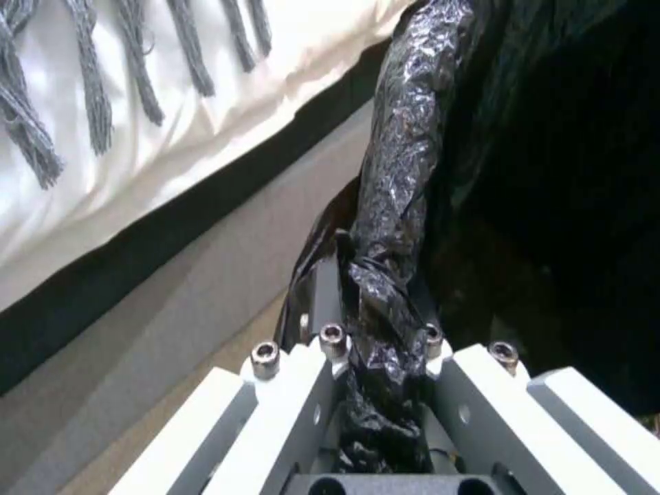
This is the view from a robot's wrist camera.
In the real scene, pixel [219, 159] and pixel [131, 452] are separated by 33 centimetres, point to point.
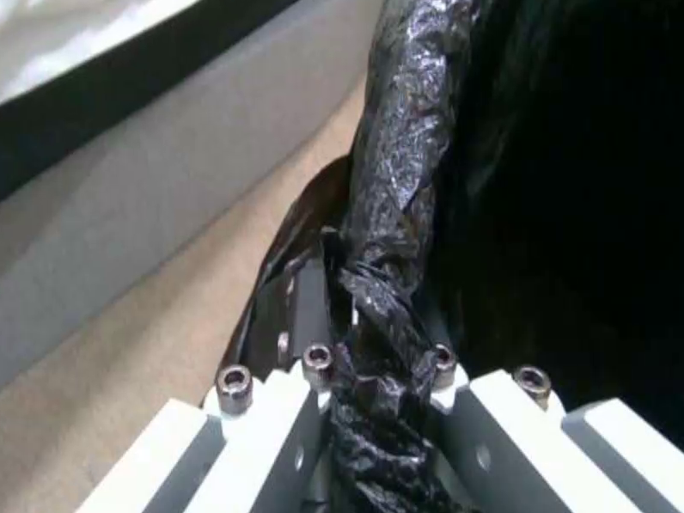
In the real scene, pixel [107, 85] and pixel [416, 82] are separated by 40 centimetres, point to point.
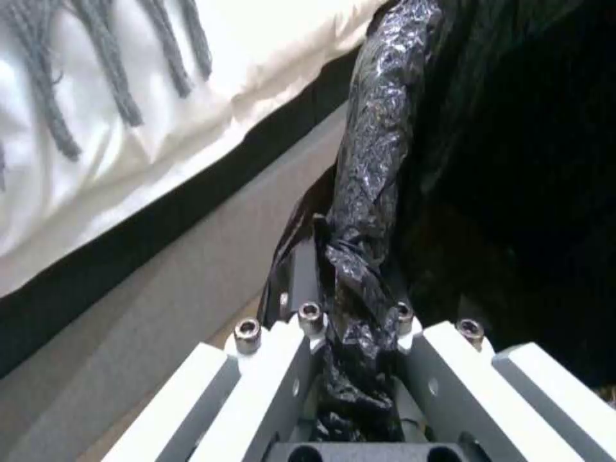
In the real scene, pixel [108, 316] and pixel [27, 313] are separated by 11 centimetres, point to point.
